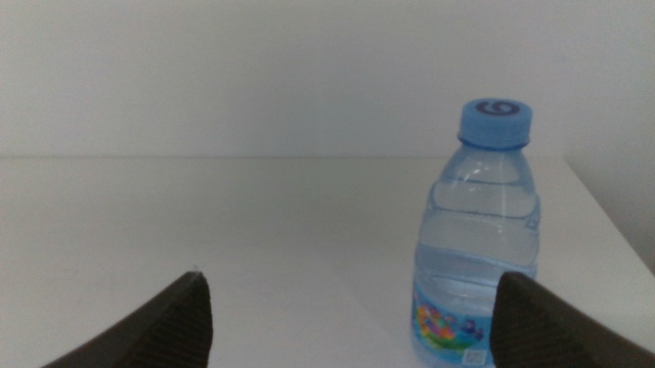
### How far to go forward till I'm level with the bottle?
10.7 cm

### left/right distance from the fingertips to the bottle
right by 6.8 cm

